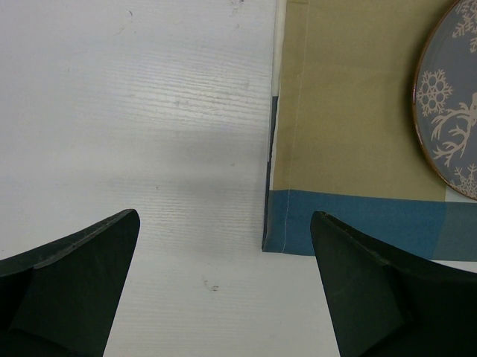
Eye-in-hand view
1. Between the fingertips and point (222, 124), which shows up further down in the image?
the fingertips
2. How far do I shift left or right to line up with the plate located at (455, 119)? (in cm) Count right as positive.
21.3
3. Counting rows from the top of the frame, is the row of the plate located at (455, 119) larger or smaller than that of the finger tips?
smaller
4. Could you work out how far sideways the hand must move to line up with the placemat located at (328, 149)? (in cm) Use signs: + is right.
9.2
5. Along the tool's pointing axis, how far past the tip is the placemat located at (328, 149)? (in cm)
11.7
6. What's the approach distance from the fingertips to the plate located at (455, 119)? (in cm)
13.9
